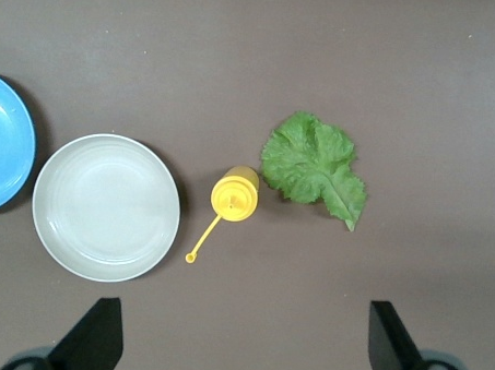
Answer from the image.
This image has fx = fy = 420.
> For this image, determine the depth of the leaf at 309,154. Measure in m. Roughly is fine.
It's roughly 0.56 meters from the lens.
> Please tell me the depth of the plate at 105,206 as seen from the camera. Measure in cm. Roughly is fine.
I'd say 58 centimeters.
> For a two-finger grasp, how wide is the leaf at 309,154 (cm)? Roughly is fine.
Somewhere near 14 centimeters.
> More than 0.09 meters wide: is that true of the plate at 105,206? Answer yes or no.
Yes.
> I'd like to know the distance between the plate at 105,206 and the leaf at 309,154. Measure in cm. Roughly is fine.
It's about 29 centimeters.
